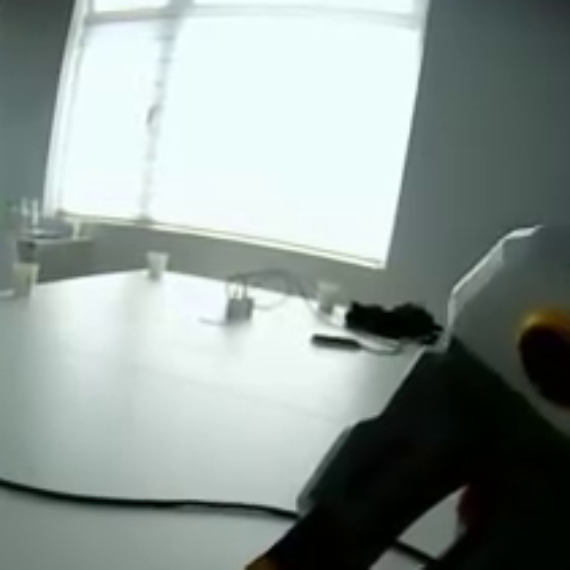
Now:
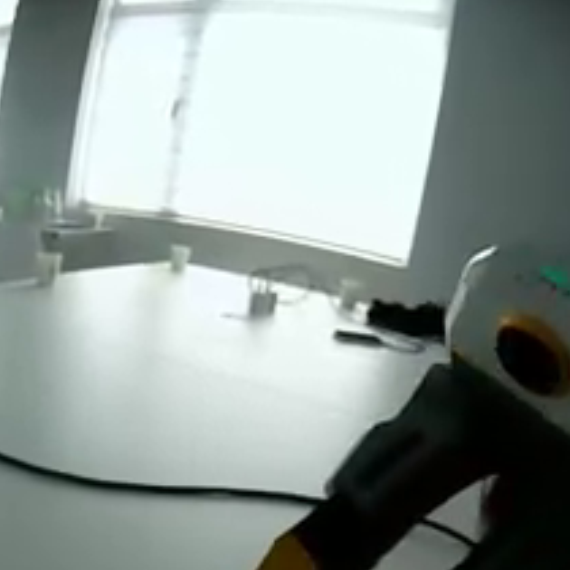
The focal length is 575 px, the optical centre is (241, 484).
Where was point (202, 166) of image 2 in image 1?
[177, 172]
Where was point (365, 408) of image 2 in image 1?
[344, 413]
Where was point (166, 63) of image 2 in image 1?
[141, 70]
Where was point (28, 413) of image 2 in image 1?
[7, 427]
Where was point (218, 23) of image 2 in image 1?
[192, 28]
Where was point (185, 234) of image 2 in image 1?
[162, 241]
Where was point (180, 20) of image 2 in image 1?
[154, 26]
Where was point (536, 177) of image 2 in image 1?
[512, 176]
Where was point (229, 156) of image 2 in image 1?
[205, 161]
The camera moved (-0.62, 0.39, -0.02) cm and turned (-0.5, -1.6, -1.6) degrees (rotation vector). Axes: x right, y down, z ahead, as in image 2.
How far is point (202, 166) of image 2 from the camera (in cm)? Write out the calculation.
In image 1: (177, 172)
Lens distortion: too large to triangulate
Depth by eye ~ 258.1 cm
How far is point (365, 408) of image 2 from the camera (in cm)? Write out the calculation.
In image 1: (344, 413)
Lens distortion: small
With the camera's turn undone = (344, 413) rotated by (0.5, 1.6, 1.6) degrees = (363, 411)
Parallax in y = 411 - 408 = 3 px, too small to triangulate
Depth by eye ~ 87.2 cm
